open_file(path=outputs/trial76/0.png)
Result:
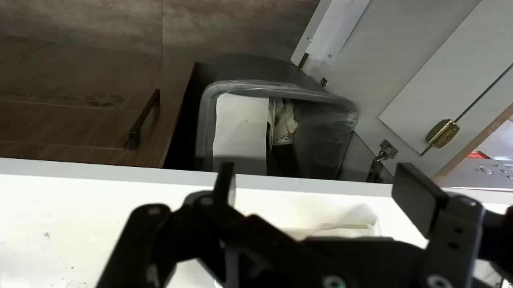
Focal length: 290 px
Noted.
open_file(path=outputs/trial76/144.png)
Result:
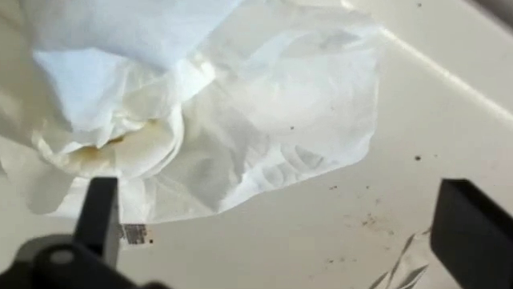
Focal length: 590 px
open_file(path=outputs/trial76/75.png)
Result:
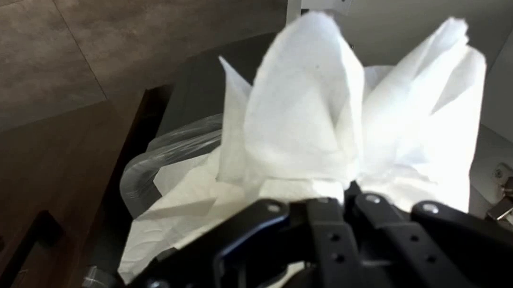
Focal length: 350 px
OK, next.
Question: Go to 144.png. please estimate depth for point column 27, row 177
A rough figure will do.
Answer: Looks like 27 centimeters.

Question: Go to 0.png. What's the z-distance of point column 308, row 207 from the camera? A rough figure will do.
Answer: About 46 centimeters from the camera.

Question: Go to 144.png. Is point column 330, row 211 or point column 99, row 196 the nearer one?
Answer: point column 99, row 196

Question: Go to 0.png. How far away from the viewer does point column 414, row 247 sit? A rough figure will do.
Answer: 9 centimeters, roughly.

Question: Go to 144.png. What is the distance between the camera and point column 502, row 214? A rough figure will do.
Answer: Maybe 15 centimeters.

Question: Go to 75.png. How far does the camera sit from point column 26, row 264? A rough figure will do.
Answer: Around 42 centimeters.

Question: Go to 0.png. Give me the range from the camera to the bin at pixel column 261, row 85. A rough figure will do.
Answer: Somewhere near 68 centimeters.

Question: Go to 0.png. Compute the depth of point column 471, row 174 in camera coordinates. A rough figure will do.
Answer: 58 centimeters from the camera.

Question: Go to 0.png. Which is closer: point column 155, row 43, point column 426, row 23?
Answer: Closer: point column 426, row 23

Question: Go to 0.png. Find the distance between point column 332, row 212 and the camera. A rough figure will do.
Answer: Approximately 48 centimeters.

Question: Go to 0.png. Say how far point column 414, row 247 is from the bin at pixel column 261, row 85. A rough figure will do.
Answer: About 62 centimeters.

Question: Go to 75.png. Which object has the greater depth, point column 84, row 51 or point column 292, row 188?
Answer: My answer is point column 84, row 51.

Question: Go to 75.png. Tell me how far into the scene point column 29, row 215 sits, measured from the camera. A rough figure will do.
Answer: I'd estimate 50 centimeters.

